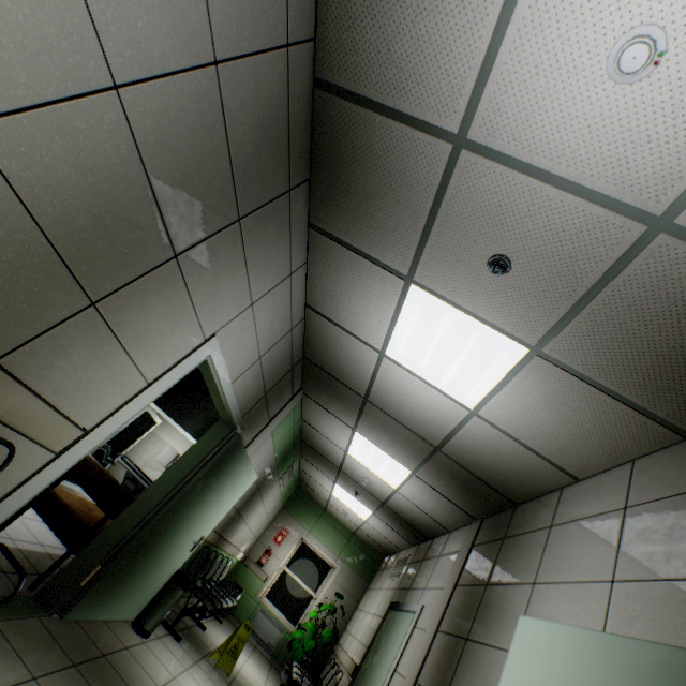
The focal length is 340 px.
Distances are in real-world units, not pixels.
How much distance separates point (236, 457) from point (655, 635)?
374cm

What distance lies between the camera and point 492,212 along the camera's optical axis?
6.35 ft

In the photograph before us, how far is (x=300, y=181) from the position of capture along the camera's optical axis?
8.26 feet

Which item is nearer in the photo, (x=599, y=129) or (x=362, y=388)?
(x=599, y=129)

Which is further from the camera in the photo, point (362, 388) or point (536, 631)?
point (362, 388)

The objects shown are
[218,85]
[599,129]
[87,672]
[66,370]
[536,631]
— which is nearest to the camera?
[599,129]

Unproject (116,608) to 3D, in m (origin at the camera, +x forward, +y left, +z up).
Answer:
(3.54, 2.34, -2.74)

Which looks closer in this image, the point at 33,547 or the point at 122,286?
the point at 122,286

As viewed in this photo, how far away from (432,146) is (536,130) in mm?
519

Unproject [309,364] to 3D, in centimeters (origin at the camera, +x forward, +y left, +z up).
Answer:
(455, 45, -29)

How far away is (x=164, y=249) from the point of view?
73.5 inches

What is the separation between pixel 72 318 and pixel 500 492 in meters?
4.08

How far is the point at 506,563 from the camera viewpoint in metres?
3.20

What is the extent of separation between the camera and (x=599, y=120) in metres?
1.44

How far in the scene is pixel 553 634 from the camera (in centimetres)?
184

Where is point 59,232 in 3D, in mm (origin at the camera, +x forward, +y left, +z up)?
(1407, 1163, 455)

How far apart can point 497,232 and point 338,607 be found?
9.85 meters

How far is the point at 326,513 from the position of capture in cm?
978

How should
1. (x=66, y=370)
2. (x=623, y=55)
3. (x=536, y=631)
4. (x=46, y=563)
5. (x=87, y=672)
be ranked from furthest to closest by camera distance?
(x=46, y=563)
(x=87, y=672)
(x=536, y=631)
(x=66, y=370)
(x=623, y=55)

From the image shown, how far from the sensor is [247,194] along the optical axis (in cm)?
215

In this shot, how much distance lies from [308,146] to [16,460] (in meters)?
2.54

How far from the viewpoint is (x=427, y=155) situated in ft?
6.40

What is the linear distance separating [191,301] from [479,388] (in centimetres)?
234
